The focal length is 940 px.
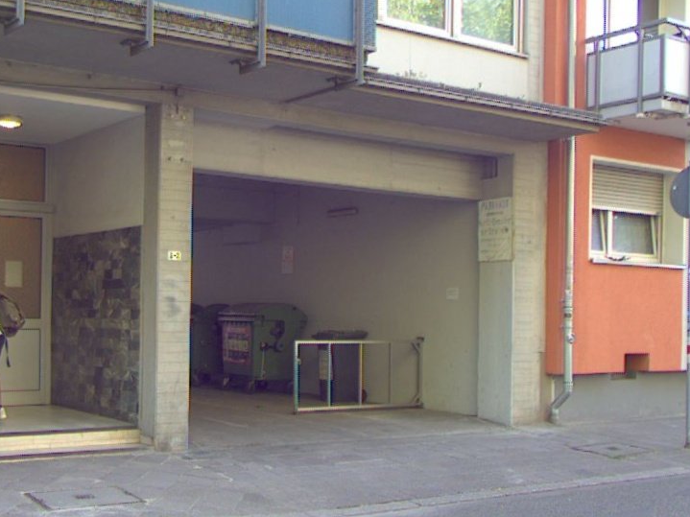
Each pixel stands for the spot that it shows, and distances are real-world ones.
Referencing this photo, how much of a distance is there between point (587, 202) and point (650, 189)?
4.01 ft

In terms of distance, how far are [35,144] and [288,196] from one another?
18.9 feet

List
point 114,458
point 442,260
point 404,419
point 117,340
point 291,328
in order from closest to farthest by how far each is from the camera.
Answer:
1. point 114,458
2. point 117,340
3. point 404,419
4. point 442,260
5. point 291,328

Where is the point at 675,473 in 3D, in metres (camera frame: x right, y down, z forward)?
(3.16, 2.05, 10.06)

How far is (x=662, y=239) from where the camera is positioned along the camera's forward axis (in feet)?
49.5

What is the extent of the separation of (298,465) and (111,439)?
1.92m

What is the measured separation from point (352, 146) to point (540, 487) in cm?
474

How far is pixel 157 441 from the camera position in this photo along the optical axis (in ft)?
30.2

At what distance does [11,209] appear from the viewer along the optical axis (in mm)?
10766

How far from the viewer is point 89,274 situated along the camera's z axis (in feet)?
33.3

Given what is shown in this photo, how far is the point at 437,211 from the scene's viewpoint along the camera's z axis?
1391cm

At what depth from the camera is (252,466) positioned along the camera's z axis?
8667 mm

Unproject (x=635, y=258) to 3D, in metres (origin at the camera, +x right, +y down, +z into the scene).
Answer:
(3.94, 0.02, 14.31)

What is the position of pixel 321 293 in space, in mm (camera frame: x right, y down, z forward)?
(-417, 544, 15690)

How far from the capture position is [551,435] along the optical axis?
456 inches

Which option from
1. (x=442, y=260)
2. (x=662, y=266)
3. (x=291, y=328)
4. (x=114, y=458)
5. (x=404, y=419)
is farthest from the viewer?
(x=291, y=328)

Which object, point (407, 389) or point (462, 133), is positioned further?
point (407, 389)

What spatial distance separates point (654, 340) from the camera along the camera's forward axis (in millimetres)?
14536

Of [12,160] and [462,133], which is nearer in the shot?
[12,160]

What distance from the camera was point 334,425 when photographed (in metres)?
11.0

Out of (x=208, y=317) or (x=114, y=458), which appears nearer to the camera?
(x=114, y=458)

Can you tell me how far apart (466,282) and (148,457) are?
20.1 feet

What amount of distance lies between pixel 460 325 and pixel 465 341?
0.75 feet
